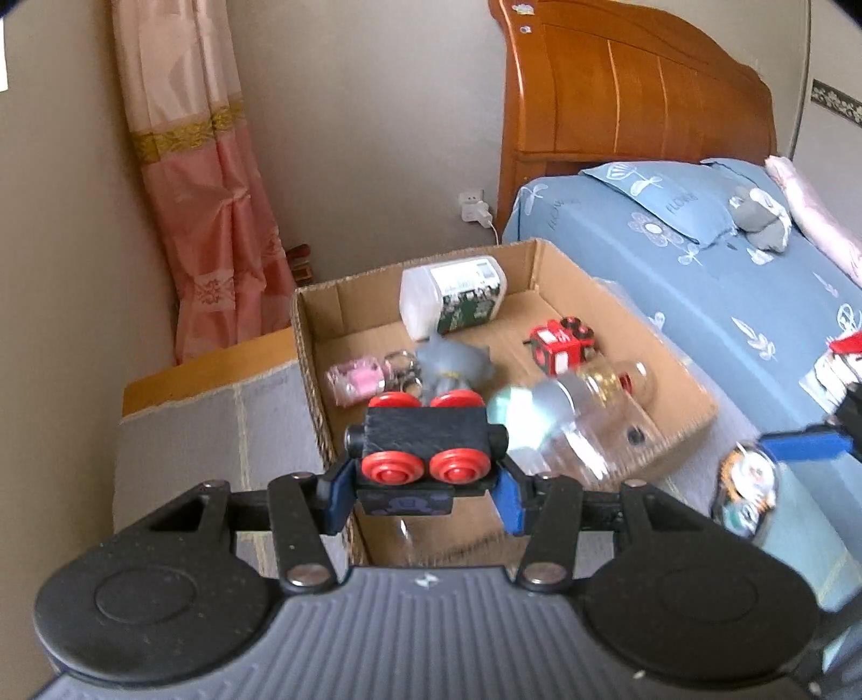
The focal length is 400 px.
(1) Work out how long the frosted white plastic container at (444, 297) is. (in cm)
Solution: approx. 9.6 cm
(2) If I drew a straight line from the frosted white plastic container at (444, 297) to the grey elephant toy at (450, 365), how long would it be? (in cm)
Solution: approx. 6.7 cm
